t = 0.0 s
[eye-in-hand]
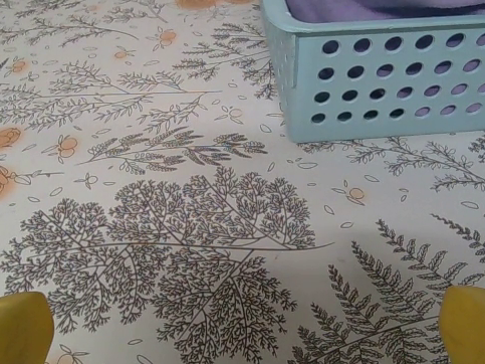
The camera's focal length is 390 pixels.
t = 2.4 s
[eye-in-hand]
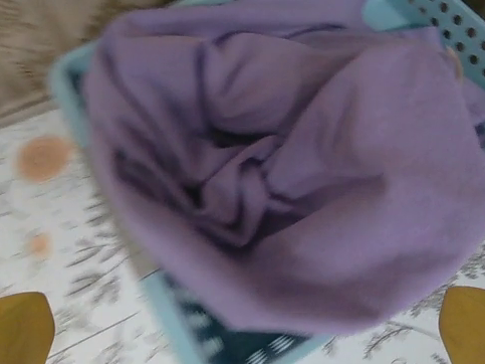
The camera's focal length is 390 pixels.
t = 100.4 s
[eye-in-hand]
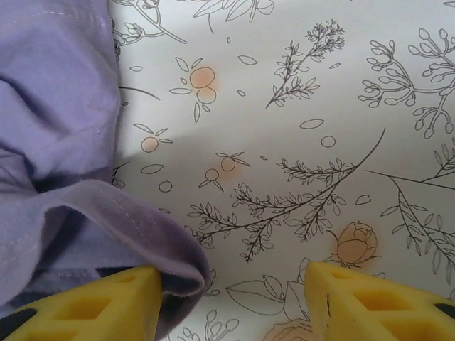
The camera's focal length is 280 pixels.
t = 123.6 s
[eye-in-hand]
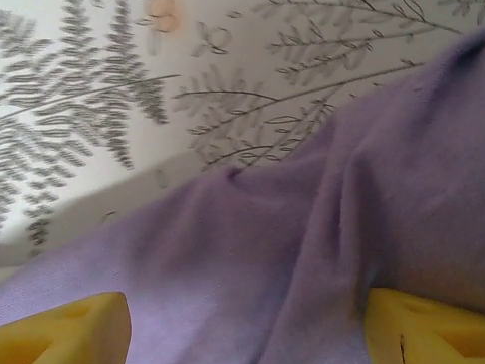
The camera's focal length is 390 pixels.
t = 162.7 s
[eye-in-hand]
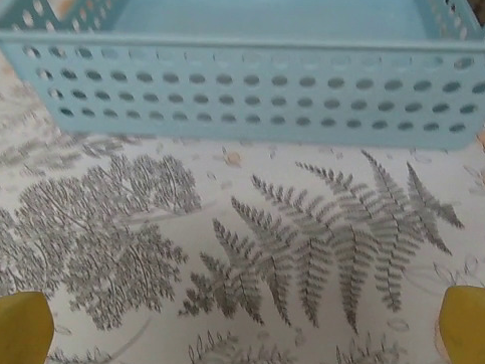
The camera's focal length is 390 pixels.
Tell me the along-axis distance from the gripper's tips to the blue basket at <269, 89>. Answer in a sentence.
It's 14.1 cm.
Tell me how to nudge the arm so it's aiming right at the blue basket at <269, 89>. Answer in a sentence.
It needs 1.5 cm right and 1.5 cm up.
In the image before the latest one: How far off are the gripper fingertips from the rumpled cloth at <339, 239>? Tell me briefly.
2.8 cm.
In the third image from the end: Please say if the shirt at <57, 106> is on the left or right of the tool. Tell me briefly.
Left.
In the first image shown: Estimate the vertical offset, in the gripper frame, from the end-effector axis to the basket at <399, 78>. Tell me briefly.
2.4 cm up in the wrist view.
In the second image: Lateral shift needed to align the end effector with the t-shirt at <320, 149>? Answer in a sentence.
It's 3.9 cm right.
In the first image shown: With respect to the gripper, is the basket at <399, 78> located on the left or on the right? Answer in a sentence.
It's right for the basket at <399, 78>.
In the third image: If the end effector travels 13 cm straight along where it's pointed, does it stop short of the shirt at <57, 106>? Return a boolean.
false
